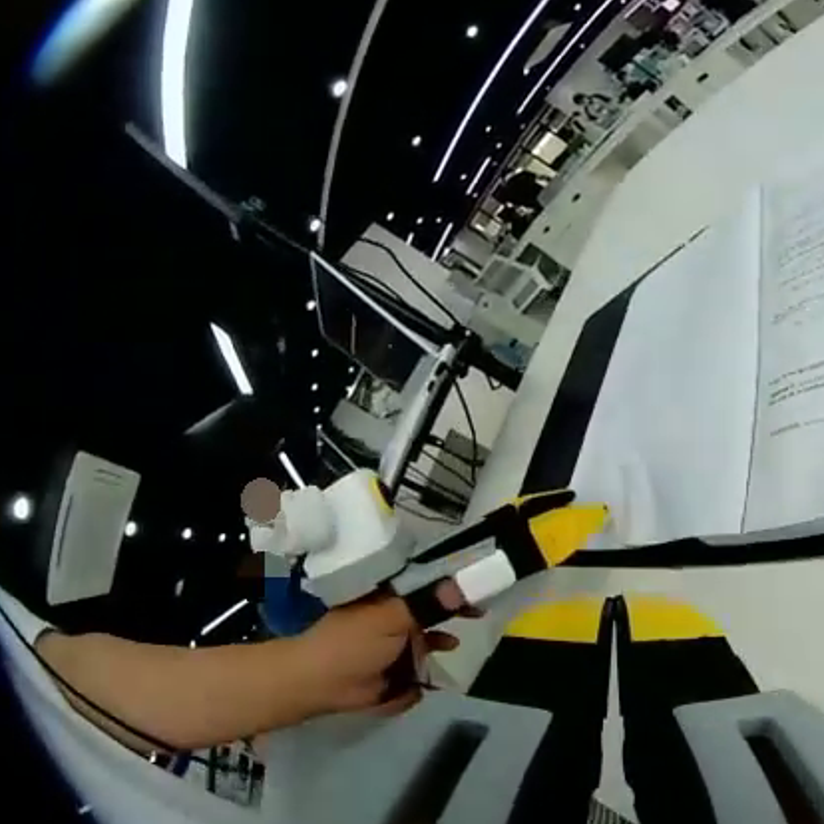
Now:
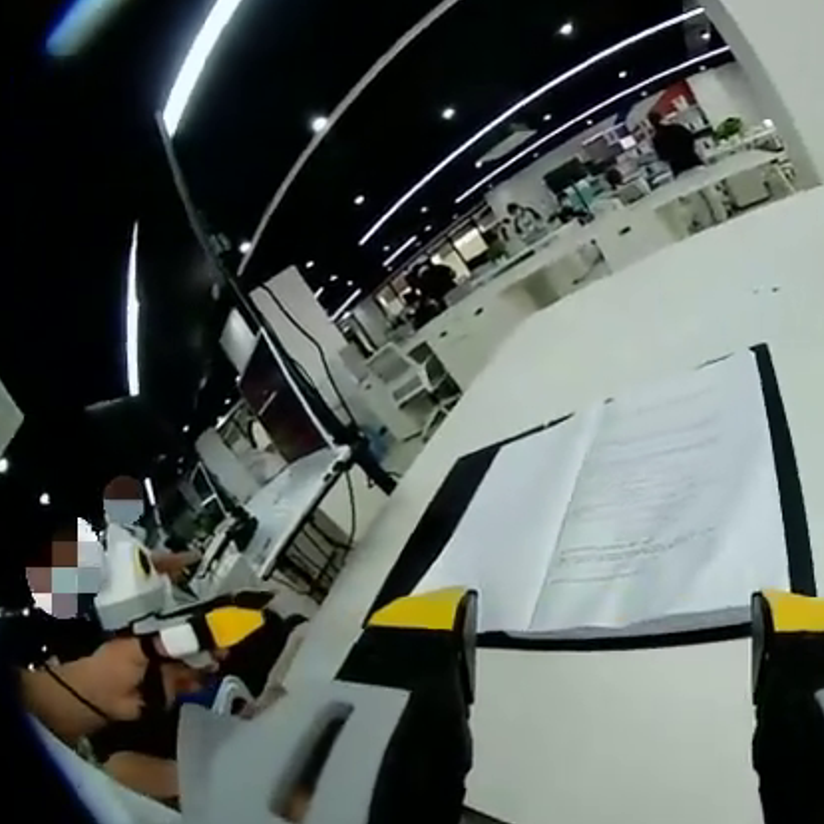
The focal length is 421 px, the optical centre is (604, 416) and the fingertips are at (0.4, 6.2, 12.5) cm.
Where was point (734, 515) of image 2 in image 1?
out of view
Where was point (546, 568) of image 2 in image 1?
[751, 416]
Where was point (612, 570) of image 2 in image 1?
out of view
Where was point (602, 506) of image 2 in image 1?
[815, 299]
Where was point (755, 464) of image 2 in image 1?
out of view
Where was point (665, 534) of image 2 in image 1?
out of view
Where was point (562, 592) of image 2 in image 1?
[792, 448]
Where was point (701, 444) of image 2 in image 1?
out of view
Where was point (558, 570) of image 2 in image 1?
[774, 412]
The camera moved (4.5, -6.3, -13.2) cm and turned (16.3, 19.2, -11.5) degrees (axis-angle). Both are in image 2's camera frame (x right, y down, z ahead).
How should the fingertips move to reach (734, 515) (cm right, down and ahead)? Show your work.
Match in image 1: out of view, so can't triangulate
Estimated depth ≈ 26.7 cm
Right of the camera ≈ 8.6 cm
Down from the camera ≈ 6.7 cm
From the fingertips = (right, down, depth) - fingertips = (8.6, 6.7, 26.7) - (0.4, 6.2, 12.5) = (8.2, 0.5, 14.2) cm
Between the fingers? no
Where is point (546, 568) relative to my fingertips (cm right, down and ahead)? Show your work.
Match in image 1: (751, 416)
Lens distortion: too large to triangulate
Estimated depth ≈ 32.7 cm
Right of the camera ≈ -4.8 cm
Down from the camera ≈ 12.5 cm
From the fingertips = (right, down, depth) - fingertips = (-4.8, 12.5, 32.7) - (0.4, 6.2, 12.5) = (-5.2, 6.3, 20.2) cm
Between the fingers? no
